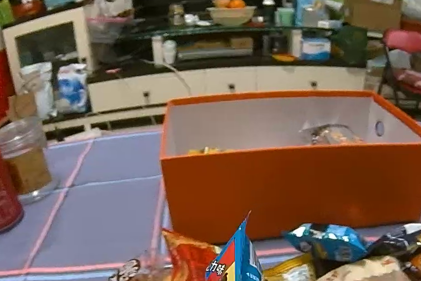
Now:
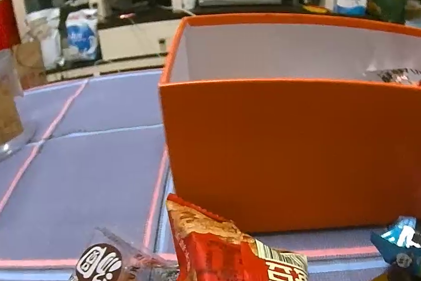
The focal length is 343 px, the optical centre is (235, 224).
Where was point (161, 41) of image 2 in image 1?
[145, 94]
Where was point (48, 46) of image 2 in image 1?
[42, 98]
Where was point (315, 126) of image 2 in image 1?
[248, 175]
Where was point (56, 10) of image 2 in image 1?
[48, 64]
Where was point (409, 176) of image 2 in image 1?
[315, 200]
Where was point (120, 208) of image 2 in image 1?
[134, 233]
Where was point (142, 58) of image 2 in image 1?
[128, 110]
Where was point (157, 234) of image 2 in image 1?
[158, 248]
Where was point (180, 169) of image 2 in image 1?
[173, 204]
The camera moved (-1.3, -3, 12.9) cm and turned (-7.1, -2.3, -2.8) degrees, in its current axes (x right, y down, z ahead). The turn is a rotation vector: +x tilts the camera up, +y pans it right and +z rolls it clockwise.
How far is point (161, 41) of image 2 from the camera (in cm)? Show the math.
Match in image 1: (145, 94)
Lens distortion: too large to triangulate
Depth by eye ≈ 129.4 cm
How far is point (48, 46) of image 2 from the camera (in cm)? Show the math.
Match in image 1: (42, 98)
Lens distortion: too large to triangulate
Depth by eye ≈ 126.9 cm
